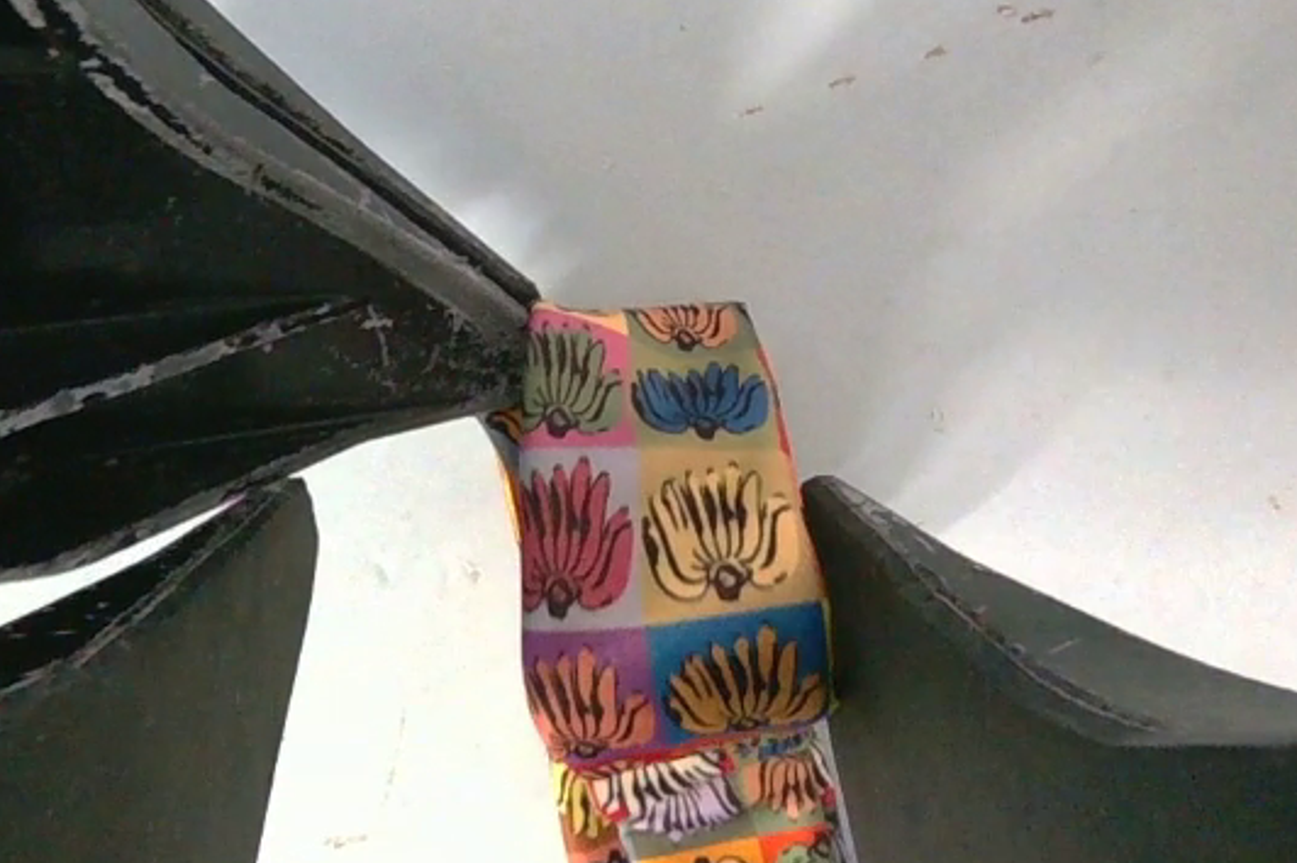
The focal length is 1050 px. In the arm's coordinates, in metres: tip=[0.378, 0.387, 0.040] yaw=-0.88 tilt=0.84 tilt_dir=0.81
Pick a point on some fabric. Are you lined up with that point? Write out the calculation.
Fabric: pixel (676, 622)
Going straight down, the gripper lands at: (547, 500)
Offset right in the image ≈ 0.019 m
Offset up in the image ≈ -0.012 m
Image right, in the arm's axes = (cos(yaw), sin(yaw)) = (cos(-0.88), sin(-0.88)) = (0.637, -0.771)
Image up, in the arm's axes = (-sin(yaw), cos(yaw)) = (0.771, 0.637)
Move = offset right * image right + offset up * image up = 0.019 * (0.637, -0.771) + (-0.012) * (0.771, 0.637) = (0.003, -0.022) m
Goal = tip + move = (0.378, 0.387) + (0.003, -0.022) = (0.381, 0.365) m
Distance to move = sqrt(0.003^2 + (-0.022)^2) = 0.022 m
Lined up (within 0.02 m)? 0.022 >= 0.02, so no
